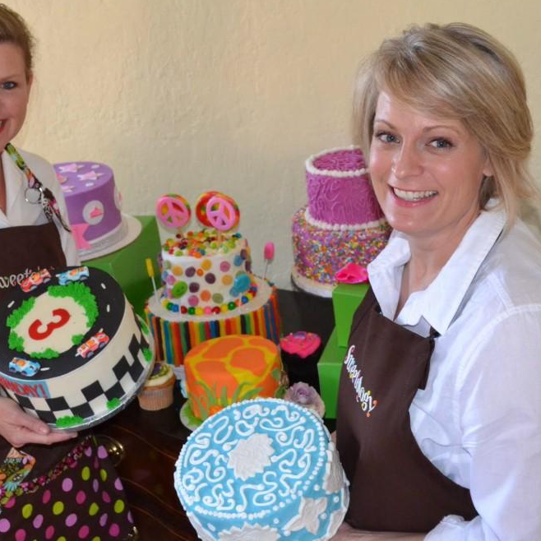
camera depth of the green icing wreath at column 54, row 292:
2.1 m
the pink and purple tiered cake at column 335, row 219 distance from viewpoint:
2.4 m
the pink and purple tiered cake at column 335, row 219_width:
0.2 m
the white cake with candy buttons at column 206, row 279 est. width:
0.3 m
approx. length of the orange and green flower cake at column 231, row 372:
0.2 m
